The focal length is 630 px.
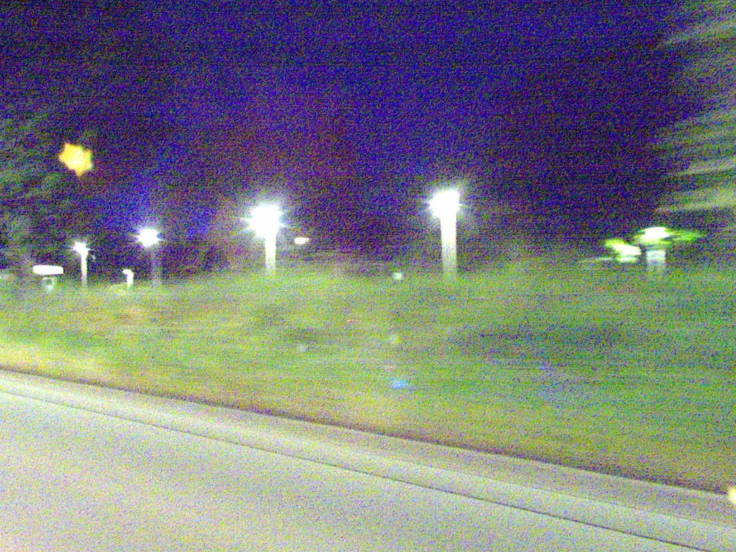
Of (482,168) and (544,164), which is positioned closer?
(544,164)

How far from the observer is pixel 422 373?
721cm

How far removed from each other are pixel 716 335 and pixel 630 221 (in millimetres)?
21332

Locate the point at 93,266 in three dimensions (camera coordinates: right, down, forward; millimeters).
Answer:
(-22445, -804, 50039)

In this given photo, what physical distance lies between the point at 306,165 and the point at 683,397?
34.1m

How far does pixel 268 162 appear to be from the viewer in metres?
34.0

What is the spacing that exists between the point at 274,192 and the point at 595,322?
103ft

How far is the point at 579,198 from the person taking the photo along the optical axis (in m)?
29.8

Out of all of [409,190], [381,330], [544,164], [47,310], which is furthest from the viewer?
[409,190]

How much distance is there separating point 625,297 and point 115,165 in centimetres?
1237

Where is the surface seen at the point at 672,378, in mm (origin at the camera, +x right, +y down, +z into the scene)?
(2525, 836, 5454)

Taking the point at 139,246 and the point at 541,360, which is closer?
the point at 541,360

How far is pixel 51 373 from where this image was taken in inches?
390

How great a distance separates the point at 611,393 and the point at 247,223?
1244 inches

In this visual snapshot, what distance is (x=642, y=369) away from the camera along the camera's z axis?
6.00 meters

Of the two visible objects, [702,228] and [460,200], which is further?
[460,200]

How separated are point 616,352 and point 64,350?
8307mm

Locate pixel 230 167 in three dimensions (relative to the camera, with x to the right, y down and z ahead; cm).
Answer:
(-746, -572, 3373)

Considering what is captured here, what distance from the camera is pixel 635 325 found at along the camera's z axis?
6808mm

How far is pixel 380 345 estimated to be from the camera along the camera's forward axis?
8.20m

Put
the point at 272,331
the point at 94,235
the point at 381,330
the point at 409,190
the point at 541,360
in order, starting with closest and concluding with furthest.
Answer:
the point at 541,360, the point at 381,330, the point at 272,331, the point at 94,235, the point at 409,190

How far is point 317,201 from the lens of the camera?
125ft

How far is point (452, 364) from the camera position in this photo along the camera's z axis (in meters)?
7.07
